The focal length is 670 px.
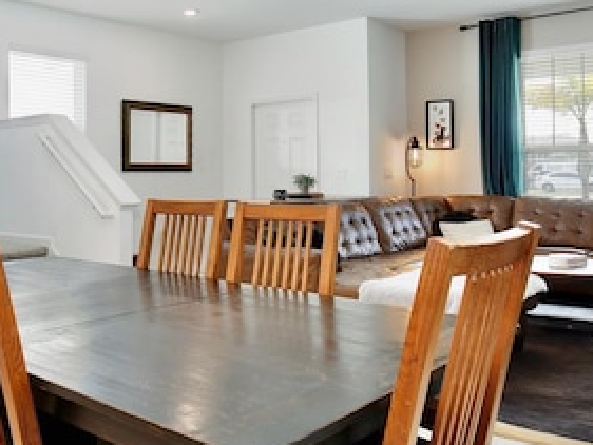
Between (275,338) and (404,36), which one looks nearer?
(275,338)

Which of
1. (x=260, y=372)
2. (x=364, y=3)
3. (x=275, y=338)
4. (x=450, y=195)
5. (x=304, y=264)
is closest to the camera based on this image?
(x=260, y=372)

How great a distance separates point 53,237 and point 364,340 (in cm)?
329

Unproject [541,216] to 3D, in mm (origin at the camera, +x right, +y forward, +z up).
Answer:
(2187, 6618, 93)

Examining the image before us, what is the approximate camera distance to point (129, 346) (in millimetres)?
1437

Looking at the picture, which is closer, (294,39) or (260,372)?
(260,372)

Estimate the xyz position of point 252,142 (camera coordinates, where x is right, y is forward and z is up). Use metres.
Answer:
(-0.54, 7.79, 0.95)

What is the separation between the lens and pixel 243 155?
7.85 m

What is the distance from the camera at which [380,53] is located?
7.13 metres

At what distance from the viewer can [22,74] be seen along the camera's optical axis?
18.8 ft

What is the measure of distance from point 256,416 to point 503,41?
667 cm

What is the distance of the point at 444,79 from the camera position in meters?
7.50

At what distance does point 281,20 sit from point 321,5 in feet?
2.17

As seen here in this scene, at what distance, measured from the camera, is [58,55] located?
19.5 feet

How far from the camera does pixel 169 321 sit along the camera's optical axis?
1682 millimetres

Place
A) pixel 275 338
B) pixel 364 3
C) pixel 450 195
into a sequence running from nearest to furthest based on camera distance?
pixel 275 338, pixel 364 3, pixel 450 195

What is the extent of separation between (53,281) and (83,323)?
652 millimetres

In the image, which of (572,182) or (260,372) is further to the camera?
(572,182)

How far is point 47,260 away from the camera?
2.70 meters

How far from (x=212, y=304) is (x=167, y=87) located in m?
5.72

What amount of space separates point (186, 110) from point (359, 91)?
76.5 inches

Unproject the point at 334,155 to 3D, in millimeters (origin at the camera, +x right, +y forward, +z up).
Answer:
(373, 7195, 731)

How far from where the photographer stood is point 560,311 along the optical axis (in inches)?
191
